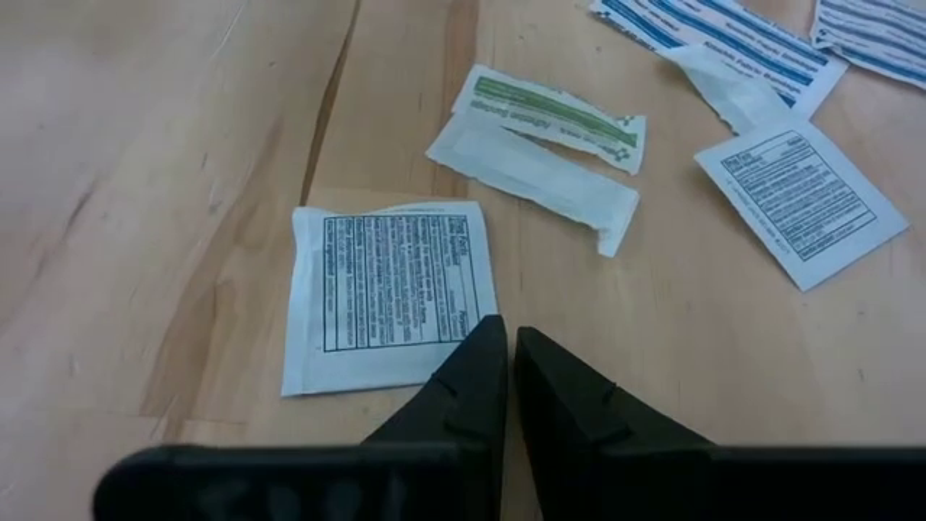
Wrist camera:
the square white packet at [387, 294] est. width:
42mm.
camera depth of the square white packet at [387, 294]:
96mm.
